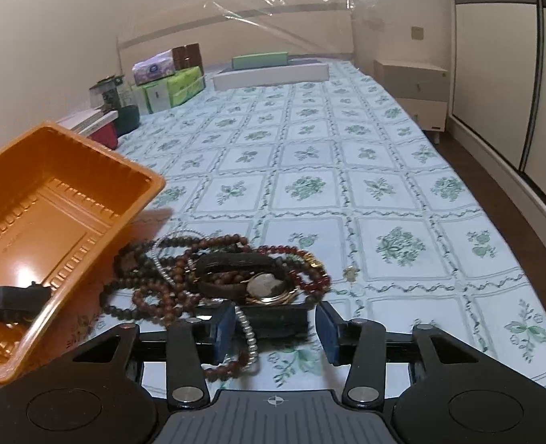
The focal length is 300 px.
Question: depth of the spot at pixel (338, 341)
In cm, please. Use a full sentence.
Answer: The depth of the spot at pixel (338, 341) is 9.0 centimeters.

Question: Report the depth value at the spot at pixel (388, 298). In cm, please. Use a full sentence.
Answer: Relative to the camera, the spot at pixel (388, 298) sits at a depth of 20.0 centimeters.

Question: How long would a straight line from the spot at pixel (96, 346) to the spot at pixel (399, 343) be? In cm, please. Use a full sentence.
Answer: In the real scene, the spot at pixel (96, 346) and the spot at pixel (399, 343) are separated by 9.0 centimeters, point to point.

